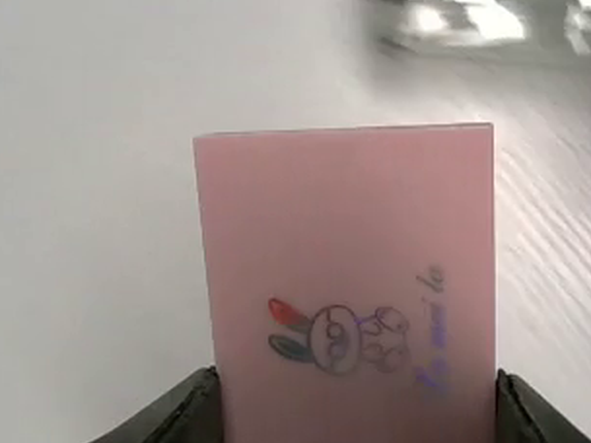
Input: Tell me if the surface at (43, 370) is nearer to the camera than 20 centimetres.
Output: No
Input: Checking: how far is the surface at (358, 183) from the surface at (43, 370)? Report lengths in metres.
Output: 0.168 metres
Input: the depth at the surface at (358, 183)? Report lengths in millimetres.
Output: 133 millimetres
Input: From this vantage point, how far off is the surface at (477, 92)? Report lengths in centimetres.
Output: 23.9 centimetres
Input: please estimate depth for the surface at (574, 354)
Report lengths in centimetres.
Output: 23.0 centimetres
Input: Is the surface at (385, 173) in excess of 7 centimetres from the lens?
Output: Yes
